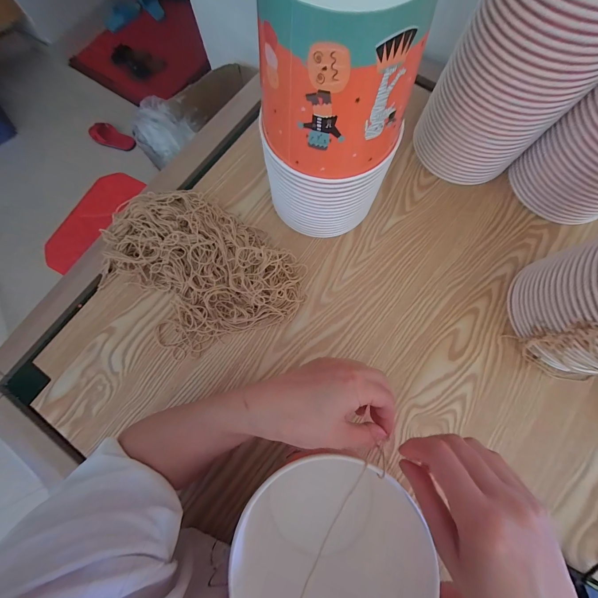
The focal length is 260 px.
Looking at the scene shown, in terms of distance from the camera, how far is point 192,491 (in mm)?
337

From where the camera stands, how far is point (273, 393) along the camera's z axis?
0.652 ft

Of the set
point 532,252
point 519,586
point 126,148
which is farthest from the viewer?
point 126,148

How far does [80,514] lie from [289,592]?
0.185 meters

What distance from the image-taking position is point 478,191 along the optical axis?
1.397 ft

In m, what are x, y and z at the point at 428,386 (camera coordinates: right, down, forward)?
(0.180, 0.122, 0.362)

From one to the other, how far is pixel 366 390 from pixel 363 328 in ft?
0.603

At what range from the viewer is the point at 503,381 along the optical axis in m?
0.361

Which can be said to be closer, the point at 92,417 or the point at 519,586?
the point at 519,586

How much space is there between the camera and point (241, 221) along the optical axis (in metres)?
0.414

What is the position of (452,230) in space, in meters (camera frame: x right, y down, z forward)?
(0.241, -0.108, 0.409)

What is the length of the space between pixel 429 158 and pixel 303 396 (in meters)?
0.441

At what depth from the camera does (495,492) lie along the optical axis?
158 millimetres

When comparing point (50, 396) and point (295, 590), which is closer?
point (295, 590)

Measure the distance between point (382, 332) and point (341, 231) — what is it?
16.6 centimetres

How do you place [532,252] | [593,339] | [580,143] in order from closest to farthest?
[593,339] < [580,143] < [532,252]

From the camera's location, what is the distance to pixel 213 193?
0.419 meters

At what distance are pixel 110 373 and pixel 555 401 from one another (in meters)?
0.618

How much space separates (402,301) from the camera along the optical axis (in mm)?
387

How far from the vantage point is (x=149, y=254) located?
0.376m

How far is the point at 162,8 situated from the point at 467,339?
2348 millimetres

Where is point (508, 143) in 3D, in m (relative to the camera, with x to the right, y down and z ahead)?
(0.295, -0.219, 0.366)

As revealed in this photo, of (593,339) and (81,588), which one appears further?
(593,339)
